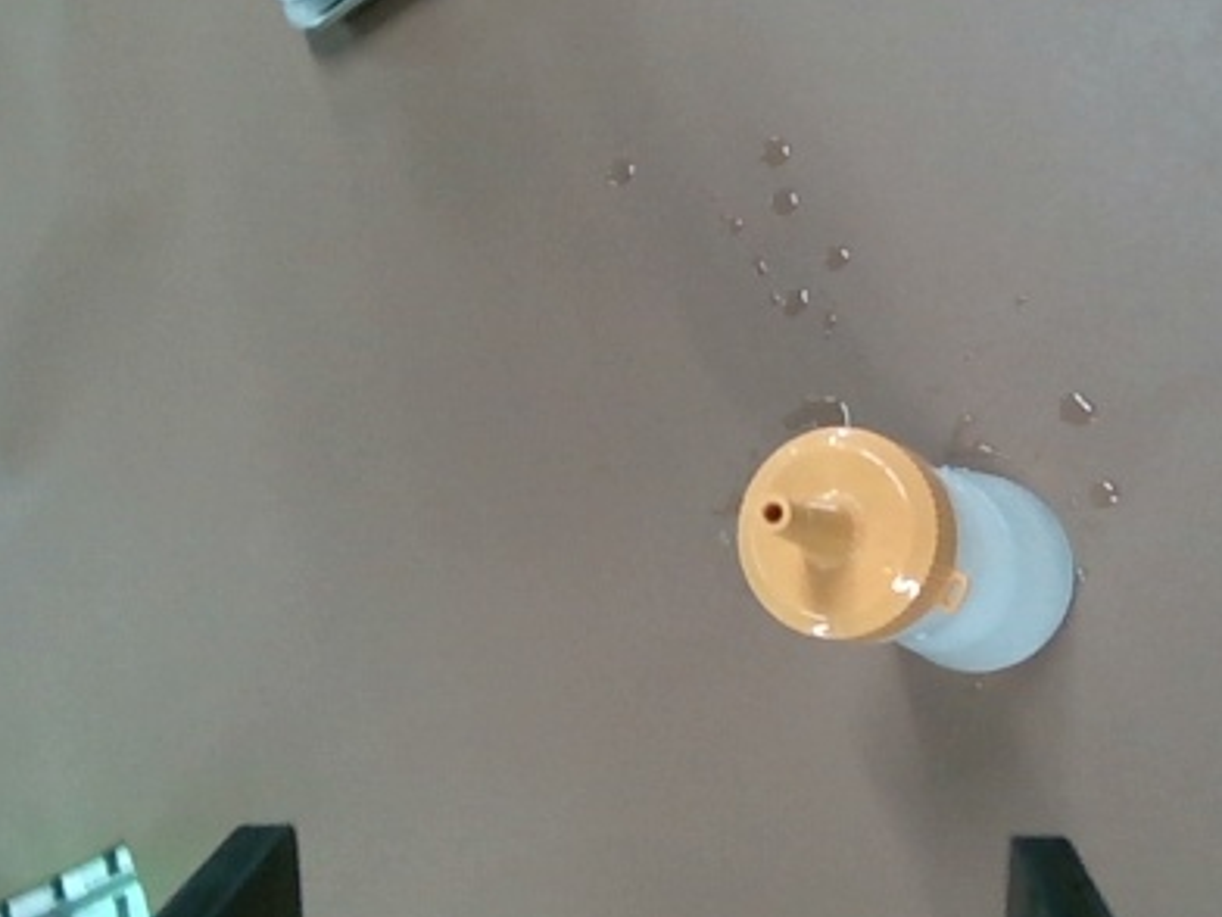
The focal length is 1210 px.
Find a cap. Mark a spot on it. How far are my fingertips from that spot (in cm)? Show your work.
Where the fingertips would meet: pixel (664, 859), depth ≈ 16.4 cm
Cap: pixel (843, 525), depth ≈ 29.3 cm
Forward = object depth - fingertip depth = 29.3 - 16.4 = 12.9 cm
Right of the fingertips ≈ 3.5 cm
Down from the fingertips ≈ -3.4 cm
Straight-line distance = sqrt(forward^2 + right^2 + down^2) = sqrt(12.9^2 + 3.5^2 + (-3.4)^2) = 13.8 cm
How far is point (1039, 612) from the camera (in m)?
0.404
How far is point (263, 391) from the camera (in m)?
0.605
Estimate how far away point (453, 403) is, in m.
0.556
